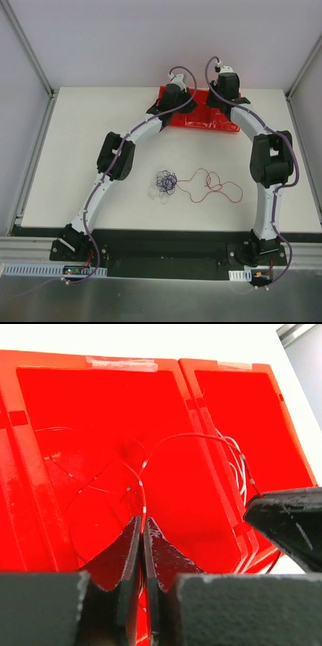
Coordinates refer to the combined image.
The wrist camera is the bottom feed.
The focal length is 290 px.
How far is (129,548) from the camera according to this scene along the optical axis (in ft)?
0.319

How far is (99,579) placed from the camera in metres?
0.070

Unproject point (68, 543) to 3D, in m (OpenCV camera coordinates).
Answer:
(-0.040, 0.026, 0.121)

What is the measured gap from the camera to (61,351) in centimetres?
23.5

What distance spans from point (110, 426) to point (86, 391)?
58 mm

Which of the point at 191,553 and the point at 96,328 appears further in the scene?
the point at 96,328

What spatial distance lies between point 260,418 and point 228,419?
1.33 inches

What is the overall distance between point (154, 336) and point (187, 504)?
20.0 cm

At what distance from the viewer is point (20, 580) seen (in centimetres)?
3.2

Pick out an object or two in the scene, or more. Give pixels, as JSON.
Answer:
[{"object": "thin strand", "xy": [143, 496]}]

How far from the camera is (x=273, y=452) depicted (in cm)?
28.0

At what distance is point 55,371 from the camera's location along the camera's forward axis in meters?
0.141

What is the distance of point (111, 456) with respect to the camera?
230mm

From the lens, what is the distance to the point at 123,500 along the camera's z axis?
22.8 centimetres

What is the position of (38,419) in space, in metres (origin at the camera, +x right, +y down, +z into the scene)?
(-0.081, -0.043, 0.186)

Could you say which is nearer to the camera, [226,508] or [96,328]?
[226,508]

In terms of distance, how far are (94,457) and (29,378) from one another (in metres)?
0.091

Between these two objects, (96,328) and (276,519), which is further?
(96,328)
